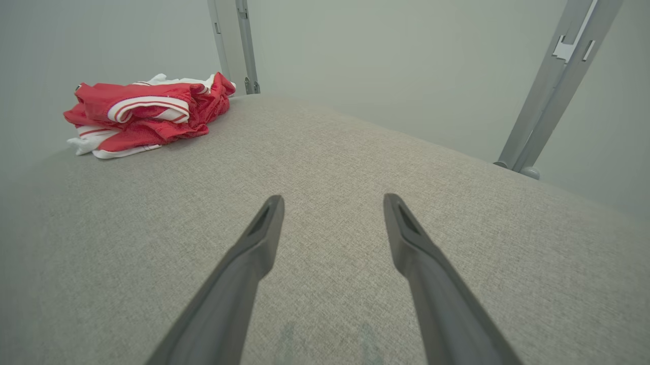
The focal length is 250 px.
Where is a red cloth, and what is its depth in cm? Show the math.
Position in the image: (159, 113)
Edges: (148, 85), (152, 144)
Apparent size = sqrt((152 - 148)^2 + (144 - 85)^2) = 59 px
Physical size ≈ 8.0 cm
Distance from the camera = focal length * physical size / apparent size = 250 * 8.0 / 59 = 33.9 cm
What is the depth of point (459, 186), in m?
0.271
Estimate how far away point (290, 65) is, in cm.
91.3
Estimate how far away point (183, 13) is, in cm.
82.0
